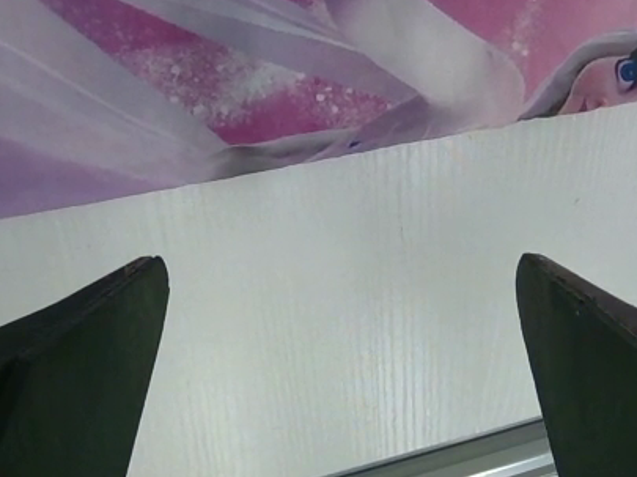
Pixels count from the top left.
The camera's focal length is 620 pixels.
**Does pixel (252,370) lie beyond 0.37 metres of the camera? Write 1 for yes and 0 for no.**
0

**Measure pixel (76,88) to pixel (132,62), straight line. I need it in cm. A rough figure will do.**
2 centimetres

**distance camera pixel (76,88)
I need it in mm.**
185 millimetres

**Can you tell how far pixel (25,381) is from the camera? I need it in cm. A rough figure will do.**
9 centimetres

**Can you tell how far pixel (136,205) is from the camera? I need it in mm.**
210 millimetres

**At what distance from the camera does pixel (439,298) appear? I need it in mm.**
268 millimetres

